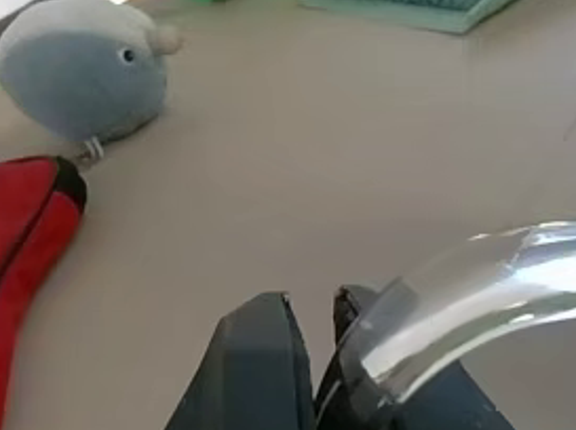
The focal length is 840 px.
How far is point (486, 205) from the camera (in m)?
0.271
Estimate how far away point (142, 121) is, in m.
0.425
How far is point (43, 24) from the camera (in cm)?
39.8
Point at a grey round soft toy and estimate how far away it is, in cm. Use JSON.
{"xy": [79, 62], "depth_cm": 39.7}
